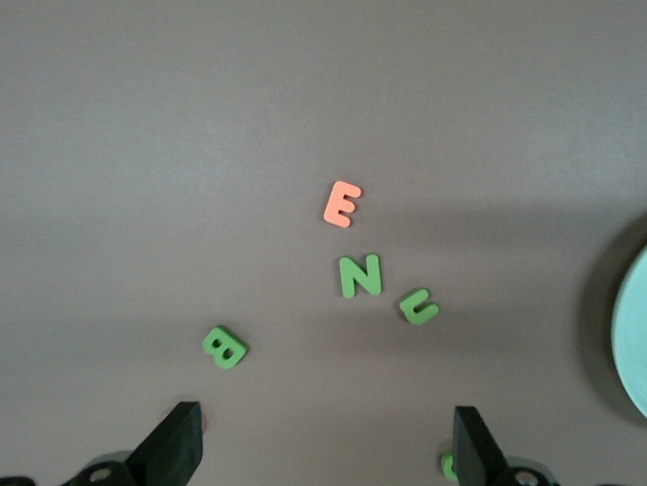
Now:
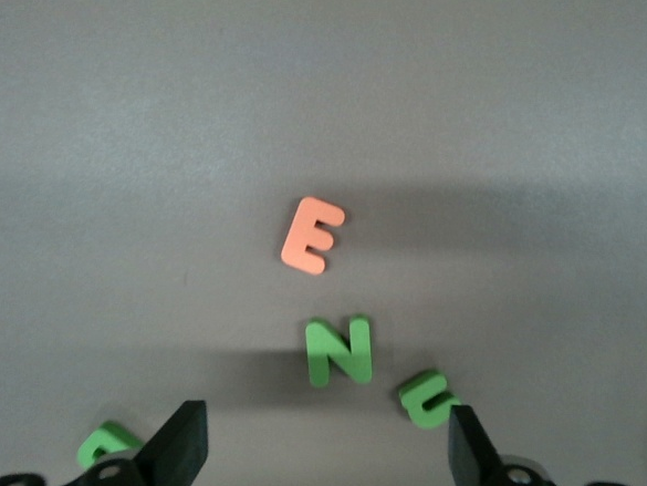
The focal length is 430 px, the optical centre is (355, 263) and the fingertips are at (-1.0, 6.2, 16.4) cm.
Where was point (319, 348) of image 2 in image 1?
[348, 273]
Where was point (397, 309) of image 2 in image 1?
[396, 249]
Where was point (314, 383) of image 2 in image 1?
[345, 295]
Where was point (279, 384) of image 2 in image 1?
[323, 297]
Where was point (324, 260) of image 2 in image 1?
[349, 219]
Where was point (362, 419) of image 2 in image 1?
[376, 320]
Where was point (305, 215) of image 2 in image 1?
[337, 192]
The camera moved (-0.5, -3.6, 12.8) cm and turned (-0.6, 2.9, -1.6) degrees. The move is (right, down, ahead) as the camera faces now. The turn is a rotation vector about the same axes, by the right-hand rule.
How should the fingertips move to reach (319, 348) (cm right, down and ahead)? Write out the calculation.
Same point in image 1: (348, 273)
Lens distortion: small
Without the rotation = (348, 273) rotated by (0.6, -2.9, 1.6) degrees = (326, 268)
Parallax in y = 268 - 348 = -80 px
Pixels from centre = 268 - 263 = 5 px
Depth = (focal length × move down - pixels from centre × move ahead) / parallax = (430 × (-3.6) - 5 × 12.8) / (-80) = (-1548 - 64) / (-80) = -1612 / (-80) = 20.1 cm
Right of the camera = (x - centre x) × depth / focal length = (319 - 355) × 20.1 / 430 = -1.7 cm
Down from the camera = (y - centre y) × depth / focal length = (348 - 263) × 20.1 / 430 = 4.0 cm
Offset = (right, down, depth) - fingertips = (-1.7, 4.0, 20.1) - (-1.0, 6.2, 16.4) = (-0.7, -2.2, 3.7) cm
If I closed now, would that point be between the fingertips? no
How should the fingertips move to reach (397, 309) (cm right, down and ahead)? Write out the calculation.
Same point in image 1: (396, 249)
Lens distortion: small
Without the rotation = (396, 249) rotated by (0.6, -2.9, 1.6) degrees = (375, 245)
Parallax in y = 245 - 309 = -64 px
Pixels from centre = 245 - 263 = -18 px
Depth = (focal length × move down - pixels from centre × move ahead) / parallax = (430 × (-3.6) - (-18) × 12.8) / (-64) = (-1548 - (-230.4)) / (-64) = -1317.6 / (-64) = 20.6 cm
Right of the camera = (x - centre x) × depth / focal length = (397 - 355) × 20.6 / 430 = 2.0 cm
Down from the camera = (y - centre y) × depth / focal length = (309 - 263) × 20.6 / 430 = 2.2 cm
Offset = (right, down, depth) - fingertips = (2.0, 2.2, 20.6) - (-1.0, 6.2, 16.4) = (3.0, -4.0, 4.2) cm
If I closed now, would that point be between the fingertips? no
